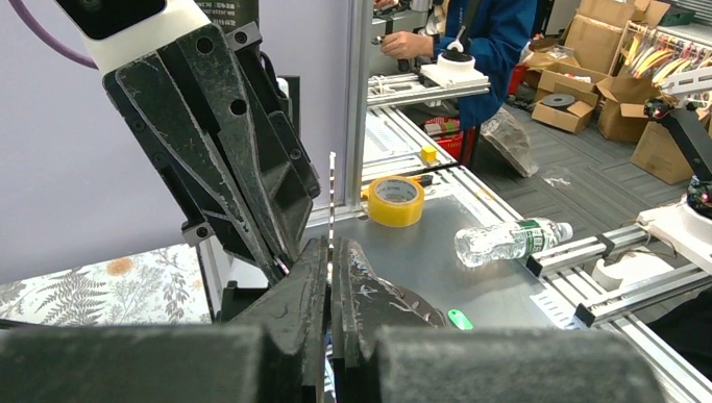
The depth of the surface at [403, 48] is 134cm.
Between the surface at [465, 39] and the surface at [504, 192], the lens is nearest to the surface at [465, 39].
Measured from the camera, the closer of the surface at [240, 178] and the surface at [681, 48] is the surface at [240, 178].
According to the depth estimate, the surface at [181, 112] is 19cm from the camera.
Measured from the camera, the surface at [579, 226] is 216cm away.
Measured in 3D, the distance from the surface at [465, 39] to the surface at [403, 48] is 19cm.
